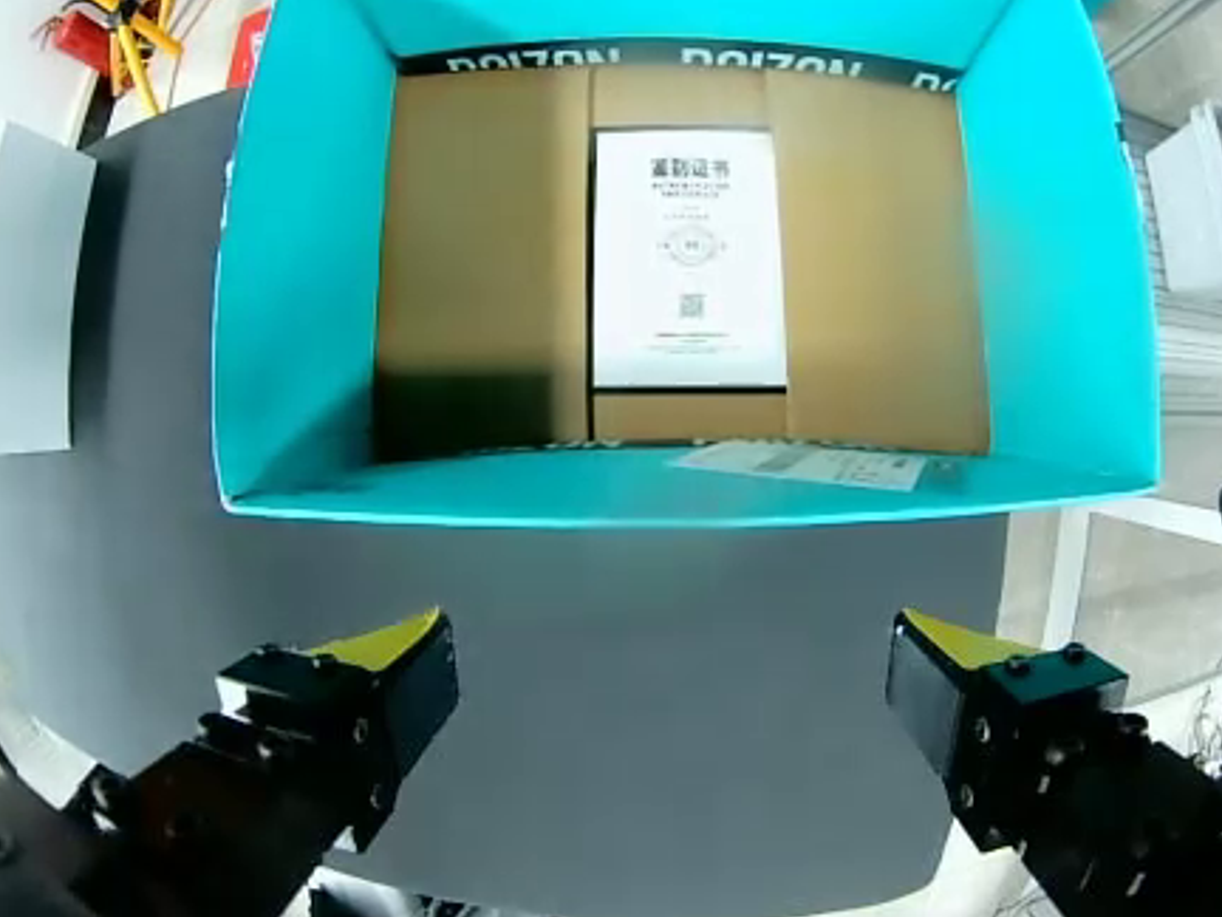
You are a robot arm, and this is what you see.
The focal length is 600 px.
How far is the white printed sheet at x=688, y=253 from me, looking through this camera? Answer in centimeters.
34.7 centimeters.
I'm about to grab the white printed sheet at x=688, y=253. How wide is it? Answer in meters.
0.112 meters.
